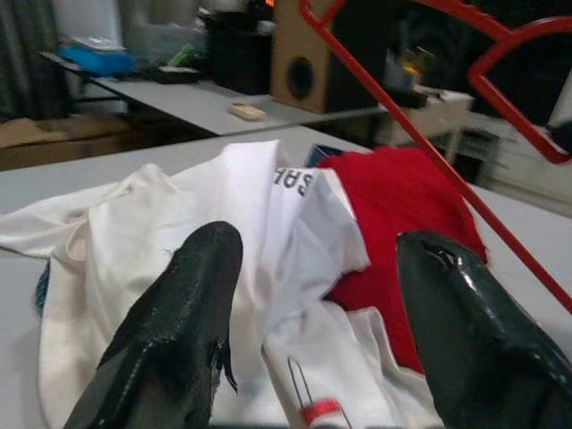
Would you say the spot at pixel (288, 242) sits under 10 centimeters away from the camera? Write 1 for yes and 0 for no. 0
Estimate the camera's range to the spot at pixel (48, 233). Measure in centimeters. 37.4 centimeters, roughly.
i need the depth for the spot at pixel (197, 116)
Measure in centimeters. About 85.6 centimeters from the camera.
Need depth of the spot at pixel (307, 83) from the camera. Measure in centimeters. I'd estimate 96.3 centimeters.
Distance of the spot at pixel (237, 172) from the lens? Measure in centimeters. 21.4 centimeters from the camera.
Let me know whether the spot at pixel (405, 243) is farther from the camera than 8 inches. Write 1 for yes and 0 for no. 0
